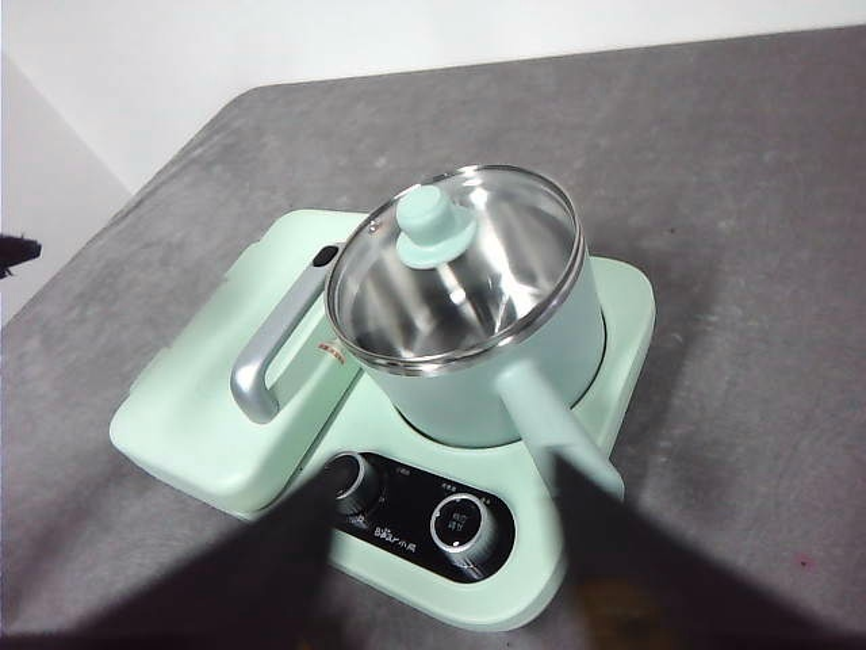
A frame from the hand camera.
Is the direct distance between the steel dials at <462, 523> and the gripper's fingertips over 20 inches? True or false?

false

Moving left or right — which one takes the gripper away from the small steamer at <467, 345>?

left

Which direction on screen, down or up, brings the small steamer at <467, 345> to the steel dials at <462, 523>?

down

do the fingertips overshoot the small steamer at <467, 345> when the gripper goes 20 inches forward? True or false?

true

